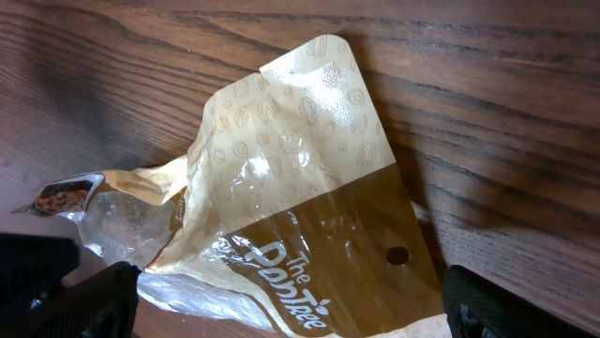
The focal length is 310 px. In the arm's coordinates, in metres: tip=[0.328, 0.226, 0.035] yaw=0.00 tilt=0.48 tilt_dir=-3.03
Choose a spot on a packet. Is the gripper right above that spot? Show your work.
Packet: at (265, 226)
Where the gripper would land: (314, 253)
Offset right in the image ≈ -0.017 m
Offset up in the image ≈ 0.009 m
Image right, in the arm's axes = (cos(yaw), sin(yaw)) = (cos(0.00), sin(0.00)) = (1.000, 0.000)
Image up, in the arm's axes = (-sin(yaw), cos(yaw)) = (0.000, 1.000)
Move = offset right × image right + offset up × image up = -0.017 × (1.000, 0.000) + 0.009 × (0.000, 1.000) = (-0.017, 0.009) m
Target = tip + move = (0.328, 0.226) + (-0.017, 0.009) = (0.311, 0.235) m
Length of the move = √((-0.017)² + 0.009²) = 0.019 m
Lined up (within 0.02 m)? 0.019 < 0.02, so yes
